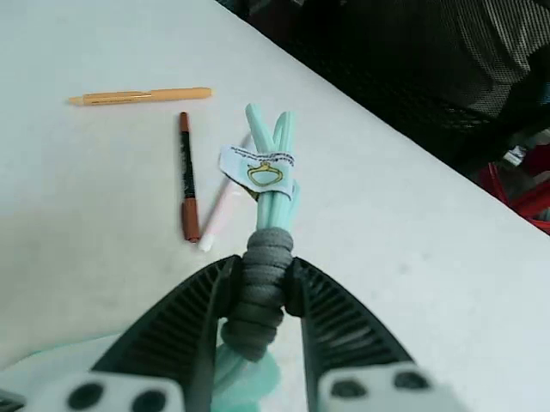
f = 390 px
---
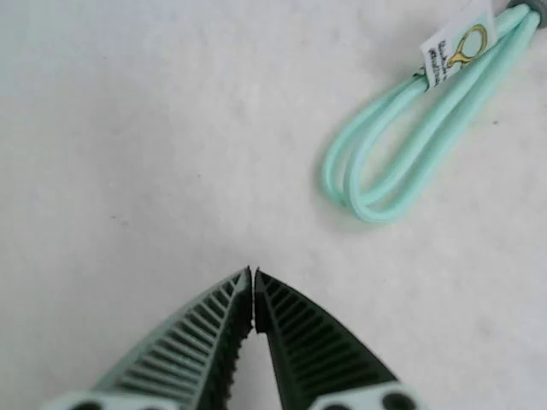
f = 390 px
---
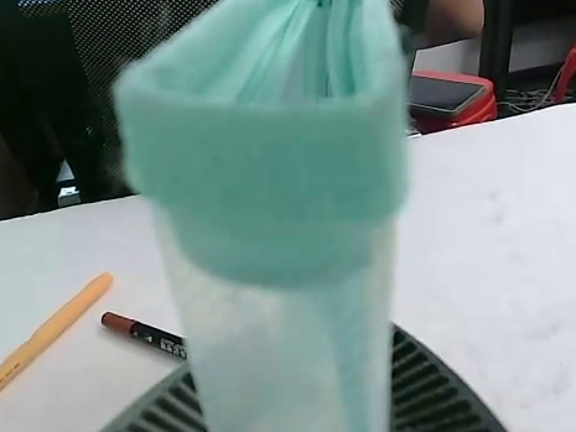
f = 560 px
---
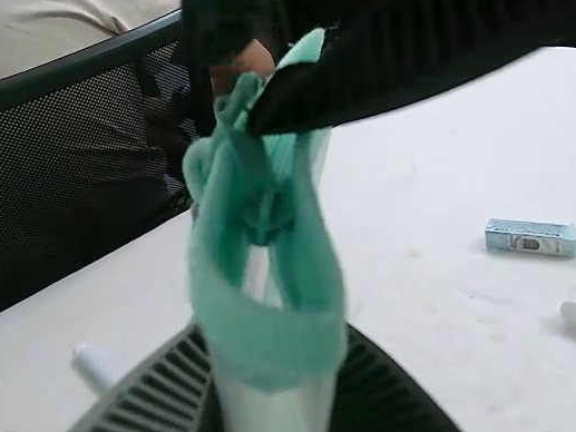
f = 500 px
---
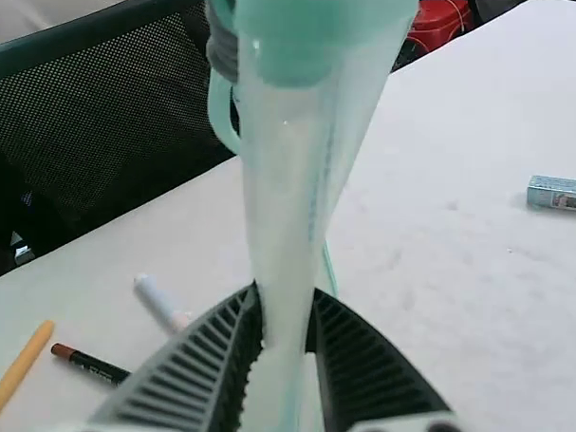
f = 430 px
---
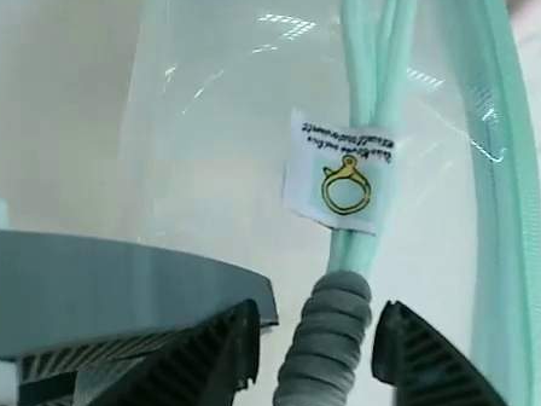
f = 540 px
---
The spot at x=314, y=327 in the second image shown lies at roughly 104 millimeters from the camera.
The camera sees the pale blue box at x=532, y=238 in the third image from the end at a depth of 333 millimeters.
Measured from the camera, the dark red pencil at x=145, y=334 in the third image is 316 millimeters away.
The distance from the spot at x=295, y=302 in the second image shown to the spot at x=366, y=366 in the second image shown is 30 millimeters.
